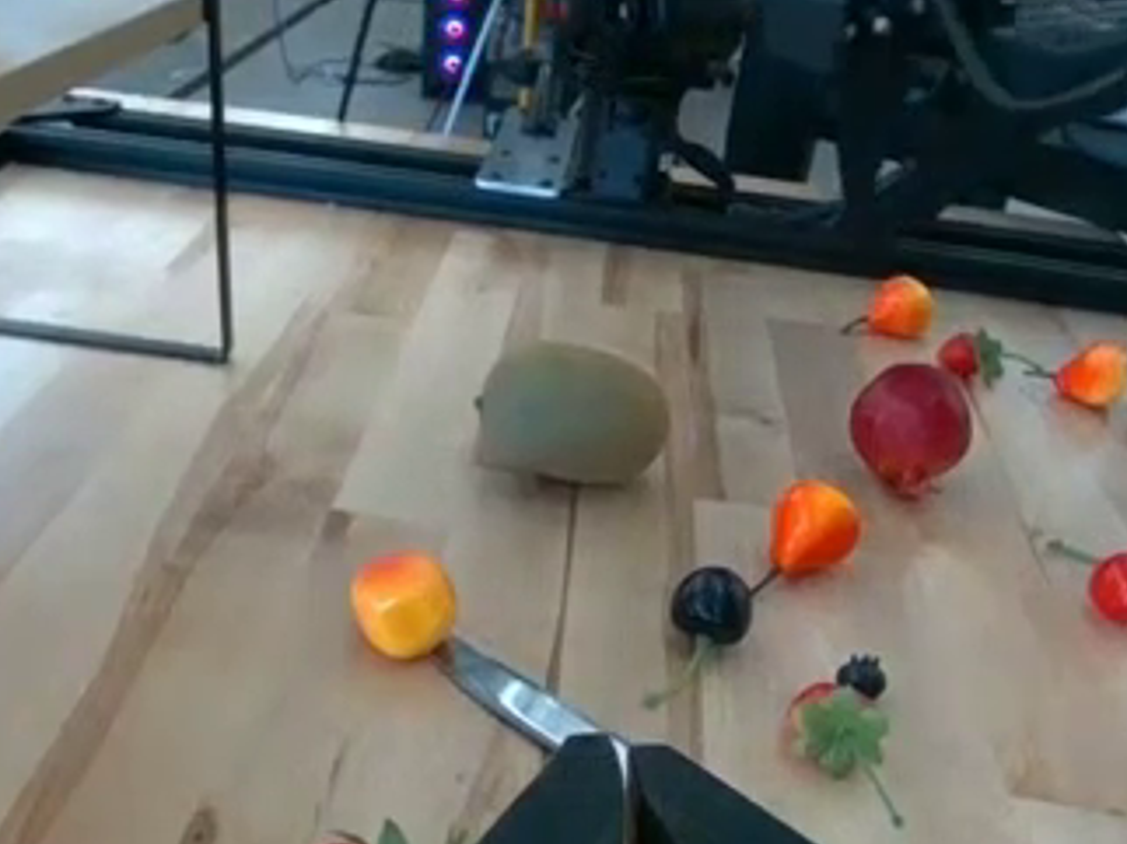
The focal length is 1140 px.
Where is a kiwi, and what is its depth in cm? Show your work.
Position in the image: (568, 404)
Edges: (481, 413), (666, 413)
Apparent size = 666 - 481 = 185 px
True size ~ 7.0 cm
Distance = focal length * true size / apparent size = 1140 * 7.0 / 185 = 43.1 cm
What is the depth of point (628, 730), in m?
0.328
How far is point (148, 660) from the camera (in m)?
0.330
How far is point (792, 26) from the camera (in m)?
0.477
